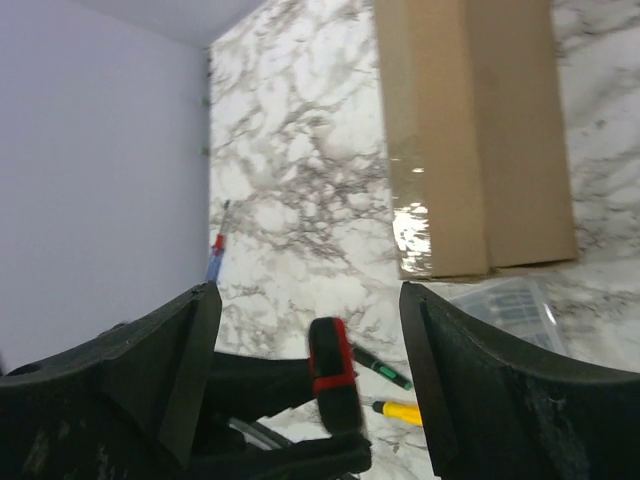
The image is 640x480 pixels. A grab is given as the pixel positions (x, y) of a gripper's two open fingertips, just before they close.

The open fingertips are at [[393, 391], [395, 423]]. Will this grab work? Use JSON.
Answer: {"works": true}

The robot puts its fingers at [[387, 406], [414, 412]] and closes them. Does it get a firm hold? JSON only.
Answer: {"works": false, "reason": "too_narrow"}

